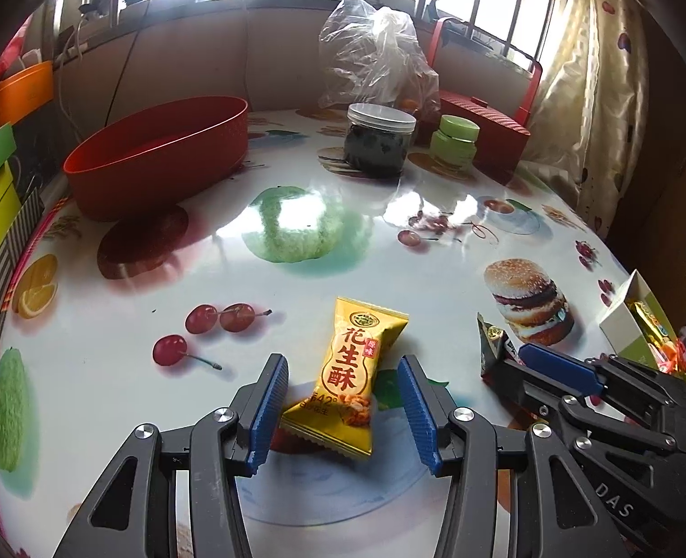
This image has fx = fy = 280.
Input: Okay, pixel (401, 188) versus pixel (537, 361): which one's closer to the camera?
Output: pixel (537, 361)
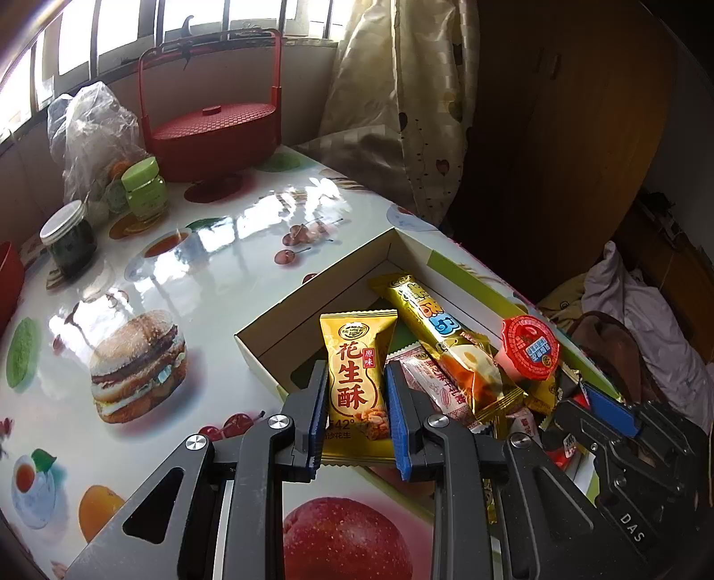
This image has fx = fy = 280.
Input: Okay, pixel (409, 417) versus pixel (501, 320): which one's closer to the camera?
Output: pixel (409, 417)
